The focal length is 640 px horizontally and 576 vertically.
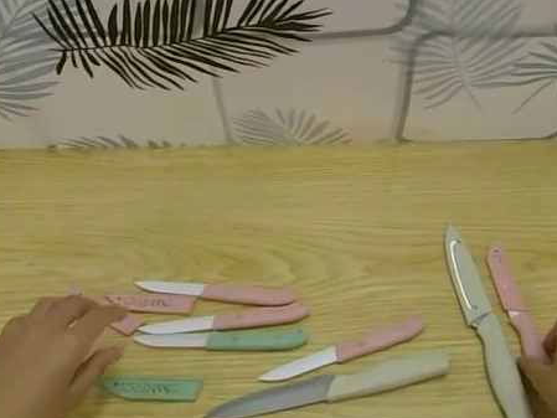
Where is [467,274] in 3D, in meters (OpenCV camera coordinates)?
(0.180, 0.068, 0.618)

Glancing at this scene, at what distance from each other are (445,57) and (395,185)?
168mm

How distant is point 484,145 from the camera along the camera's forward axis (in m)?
0.732

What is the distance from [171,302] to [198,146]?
0.714 feet

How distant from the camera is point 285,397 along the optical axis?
0.551 m

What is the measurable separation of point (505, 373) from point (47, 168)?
52.7 centimetres

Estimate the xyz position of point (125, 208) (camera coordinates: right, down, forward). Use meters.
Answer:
(-0.161, -0.003, 0.689)

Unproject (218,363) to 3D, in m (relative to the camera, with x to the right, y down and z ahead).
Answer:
(-0.050, 0.144, 0.573)

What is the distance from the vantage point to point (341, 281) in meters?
0.618

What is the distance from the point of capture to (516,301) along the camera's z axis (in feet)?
1.959

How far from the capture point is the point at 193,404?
55.5 centimetres

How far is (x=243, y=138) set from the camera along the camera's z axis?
2.404 feet

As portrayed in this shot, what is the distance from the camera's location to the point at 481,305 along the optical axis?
595 millimetres

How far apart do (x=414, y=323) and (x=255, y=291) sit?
0.147 meters

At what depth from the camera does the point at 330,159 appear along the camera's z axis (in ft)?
2.376

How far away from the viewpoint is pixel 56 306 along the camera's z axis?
1.636ft
